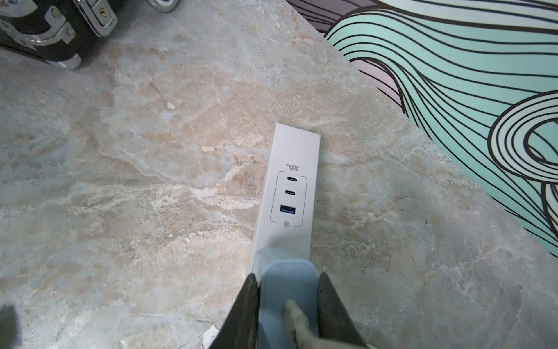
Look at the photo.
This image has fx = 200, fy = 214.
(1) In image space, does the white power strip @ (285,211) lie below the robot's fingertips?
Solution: no
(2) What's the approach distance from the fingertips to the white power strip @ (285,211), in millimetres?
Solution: ~69 mm
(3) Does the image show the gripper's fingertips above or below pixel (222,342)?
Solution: above
